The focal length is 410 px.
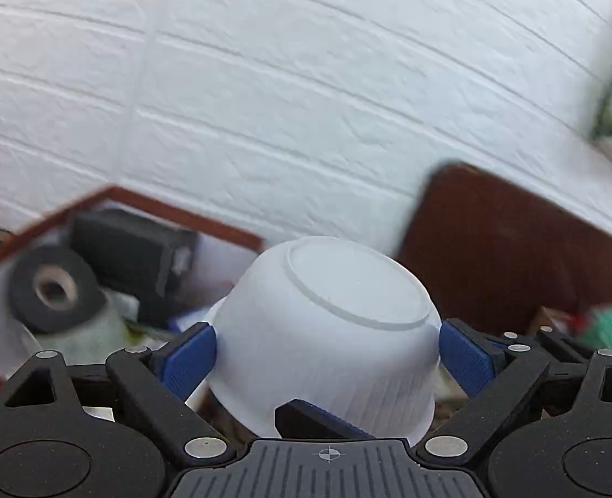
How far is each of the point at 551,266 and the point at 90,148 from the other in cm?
56.1

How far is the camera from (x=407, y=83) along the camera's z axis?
37.7 centimetres

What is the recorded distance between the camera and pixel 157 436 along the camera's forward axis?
0.223 ft

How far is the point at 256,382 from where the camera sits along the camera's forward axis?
0.438 ft

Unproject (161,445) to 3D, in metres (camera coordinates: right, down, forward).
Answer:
(-0.027, 0.037, 0.067)

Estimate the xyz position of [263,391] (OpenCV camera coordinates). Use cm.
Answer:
(-1.5, 4.8, 13.3)

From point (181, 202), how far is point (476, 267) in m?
0.340

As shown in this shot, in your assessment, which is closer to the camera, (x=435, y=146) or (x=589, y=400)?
(x=589, y=400)

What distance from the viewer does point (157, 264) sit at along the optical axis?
32.7cm

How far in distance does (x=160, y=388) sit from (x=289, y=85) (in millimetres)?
348

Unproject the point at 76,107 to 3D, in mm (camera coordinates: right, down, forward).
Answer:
(-247, -147, 370)

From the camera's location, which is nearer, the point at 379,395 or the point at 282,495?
the point at 282,495

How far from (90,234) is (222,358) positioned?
0.245 meters

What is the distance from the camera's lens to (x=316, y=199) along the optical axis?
426 mm

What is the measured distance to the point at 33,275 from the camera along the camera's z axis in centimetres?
26.4

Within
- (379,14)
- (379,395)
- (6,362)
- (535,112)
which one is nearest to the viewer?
(379,395)

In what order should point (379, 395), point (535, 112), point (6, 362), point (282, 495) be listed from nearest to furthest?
point (282, 495) < point (379, 395) < point (6, 362) < point (535, 112)

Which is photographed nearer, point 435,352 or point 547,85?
point 435,352

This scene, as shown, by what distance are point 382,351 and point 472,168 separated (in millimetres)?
335

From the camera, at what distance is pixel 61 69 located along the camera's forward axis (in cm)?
35.1

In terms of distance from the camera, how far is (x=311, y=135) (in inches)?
15.66

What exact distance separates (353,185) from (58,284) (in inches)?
11.74

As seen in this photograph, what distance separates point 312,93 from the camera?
0.380 m
